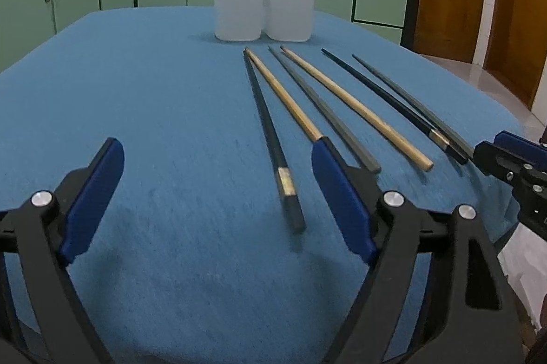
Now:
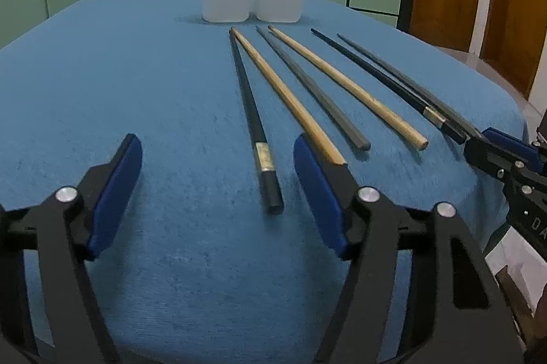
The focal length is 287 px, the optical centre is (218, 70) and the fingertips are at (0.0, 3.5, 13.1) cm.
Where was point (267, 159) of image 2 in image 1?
[289, 184]
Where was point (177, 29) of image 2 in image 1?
[190, 48]
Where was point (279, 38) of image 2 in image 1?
[292, 60]
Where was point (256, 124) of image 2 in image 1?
[276, 149]
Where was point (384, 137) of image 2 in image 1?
[393, 160]
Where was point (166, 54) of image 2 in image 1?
[182, 74]
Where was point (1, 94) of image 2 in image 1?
[18, 113]
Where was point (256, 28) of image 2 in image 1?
[269, 48]
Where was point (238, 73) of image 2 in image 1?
[255, 97]
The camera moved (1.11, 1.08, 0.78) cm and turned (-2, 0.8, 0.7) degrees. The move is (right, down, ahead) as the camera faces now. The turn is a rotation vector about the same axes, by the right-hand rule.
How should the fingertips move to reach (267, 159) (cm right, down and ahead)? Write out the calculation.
In image 1: (289, 184)
Lens distortion: too large to triangulate
Depth by eye ≈ 12.7 cm
Right of the camera ≈ 2.3 cm
Down from the camera ≈ 4.2 cm
From the fingertips = (right, down, depth) - fingertips = (2.3, 4.2, 12.7) - (0.0, 3.5, 13.1) = (2.3, 0.7, -0.4) cm
Would the fingertips close on that exact spot? maybe
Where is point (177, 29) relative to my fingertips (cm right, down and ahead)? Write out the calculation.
In image 1: (190, 48)
Lens distortion: small
With the camera's turn undone = (190, 48) rotated by (2, -0.8, -0.7) degrees = (186, 38)
Disparity in x = 186 - 177 = 9 px, too small to triangulate
Depth by eye ≈ 34.4 cm
Right of the camera = (x - centre x) * depth / focal length = (177 - 218) * 34.4 / 287 = -4.9 cm
Down from the camera = (y - centre y) * depth / focal length = (29 - 70) * 34.4 / 287 = -4.9 cm
From the fingertips = (right, down, depth) - fingertips = (-4.9, -4.9, 34.4) - (0.0, 3.5, 13.1) = (-4.9, -8.4, 21.3) cm
Would the fingertips close on that exact spot? no
